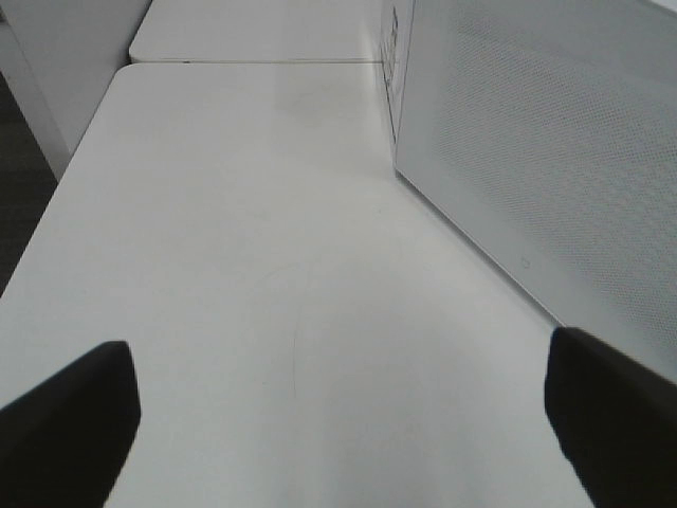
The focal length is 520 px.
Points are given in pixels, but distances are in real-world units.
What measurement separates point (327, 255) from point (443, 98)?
17.3 centimetres

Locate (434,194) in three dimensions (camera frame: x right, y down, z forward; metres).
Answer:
(0.096, -0.036, 0.512)

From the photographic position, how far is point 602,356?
4.00 inches

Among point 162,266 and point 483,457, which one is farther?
point 162,266

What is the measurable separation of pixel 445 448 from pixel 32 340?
0.332 meters

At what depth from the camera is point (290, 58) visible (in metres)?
0.728

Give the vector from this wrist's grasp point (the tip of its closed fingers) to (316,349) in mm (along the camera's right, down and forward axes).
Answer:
(-16, 64, 299)

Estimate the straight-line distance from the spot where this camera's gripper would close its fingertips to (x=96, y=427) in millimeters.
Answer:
50

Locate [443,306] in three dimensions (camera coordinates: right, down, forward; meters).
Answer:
(0.092, 0.065, 0.450)

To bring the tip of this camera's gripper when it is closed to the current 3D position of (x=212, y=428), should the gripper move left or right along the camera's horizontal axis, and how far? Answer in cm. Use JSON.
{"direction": "left", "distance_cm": 8.9}

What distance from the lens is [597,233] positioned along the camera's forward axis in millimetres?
360

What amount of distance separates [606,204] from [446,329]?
0.158 meters

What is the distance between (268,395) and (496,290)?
0.217m

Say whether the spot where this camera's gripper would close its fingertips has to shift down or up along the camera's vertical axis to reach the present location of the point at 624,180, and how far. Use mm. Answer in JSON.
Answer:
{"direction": "up", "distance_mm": 63}

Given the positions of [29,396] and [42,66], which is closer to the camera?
[29,396]

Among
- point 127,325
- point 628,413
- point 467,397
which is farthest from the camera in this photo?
point 127,325

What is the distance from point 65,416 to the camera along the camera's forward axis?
0.092 metres

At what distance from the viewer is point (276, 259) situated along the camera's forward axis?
483mm

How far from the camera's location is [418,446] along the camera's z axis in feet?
1.209

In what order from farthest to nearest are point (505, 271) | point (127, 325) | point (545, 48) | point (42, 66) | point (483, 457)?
point (42, 66) → point (505, 271) → point (127, 325) → point (483, 457) → point (545, 48)

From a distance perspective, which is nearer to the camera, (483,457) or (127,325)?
(483,457)

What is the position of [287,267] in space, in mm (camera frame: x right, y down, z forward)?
(-45, 33, 478)

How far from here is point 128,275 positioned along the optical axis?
0.469 meters

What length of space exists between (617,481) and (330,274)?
381 mm

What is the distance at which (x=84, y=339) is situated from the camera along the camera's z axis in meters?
0.425

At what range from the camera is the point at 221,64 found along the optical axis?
2.355 ft

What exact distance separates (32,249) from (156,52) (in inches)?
14.35
